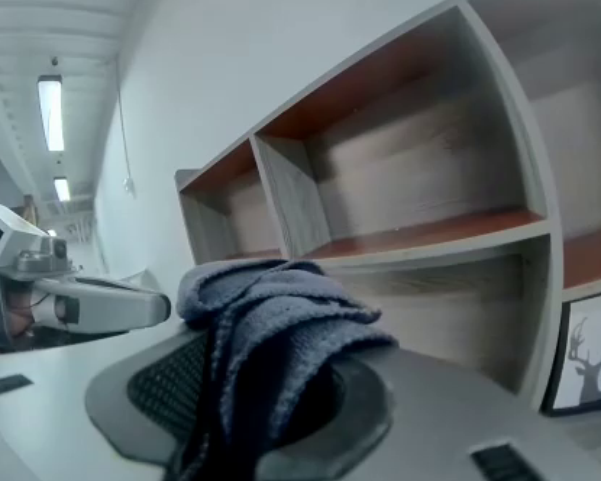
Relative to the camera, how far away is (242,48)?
1.410 ft

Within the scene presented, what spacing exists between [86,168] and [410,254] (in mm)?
4616

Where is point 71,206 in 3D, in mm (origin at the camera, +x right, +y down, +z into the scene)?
(-4538, -566, 2867)

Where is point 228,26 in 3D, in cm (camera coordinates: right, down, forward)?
(-17.3, -61.2, 43.2)

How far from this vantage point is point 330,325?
0.287ft

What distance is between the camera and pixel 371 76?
236mm

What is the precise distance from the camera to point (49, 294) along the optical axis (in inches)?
3.55

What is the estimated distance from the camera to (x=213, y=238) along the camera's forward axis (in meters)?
0.563

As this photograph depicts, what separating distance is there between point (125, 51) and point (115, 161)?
96.7 centimetres

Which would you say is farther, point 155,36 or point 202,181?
point 155,36

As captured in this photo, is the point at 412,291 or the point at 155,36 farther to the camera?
the point at 155,36

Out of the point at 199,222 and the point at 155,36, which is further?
the point at 155,36

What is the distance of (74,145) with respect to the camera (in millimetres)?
1855

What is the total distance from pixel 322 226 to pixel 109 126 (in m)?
2.369

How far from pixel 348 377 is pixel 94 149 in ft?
12.827

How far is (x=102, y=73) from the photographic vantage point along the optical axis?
1.154 meters

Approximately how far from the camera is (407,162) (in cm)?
32.5
